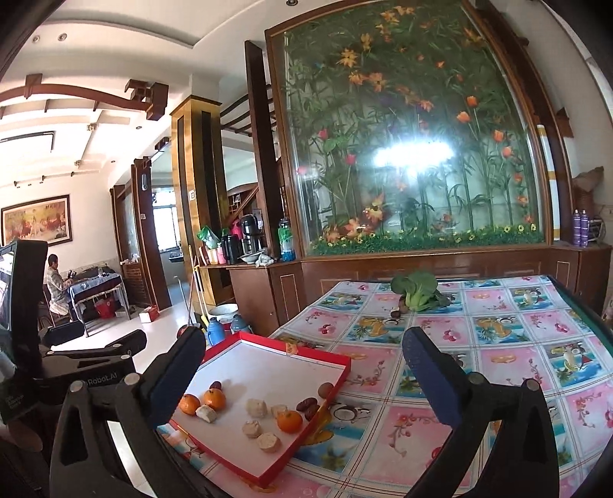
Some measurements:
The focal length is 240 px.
Input: i need the depth for pixel [466, 381]
Output: 0.2 feet
Input: Looking at this photo, would you say pixel [103, 265] is nearer to the camera than pixel [232, 213]?
Output: no
Input: Guess how far pixel [304, 136] is from the lens.
Output: 5.0 feet
Input: distance pixel [208, 112] and pixel [232, 213]
Output: 3.8 feet
Input: Estimate the camera's range to pixel [340, 247].
Output: 5.1 feet
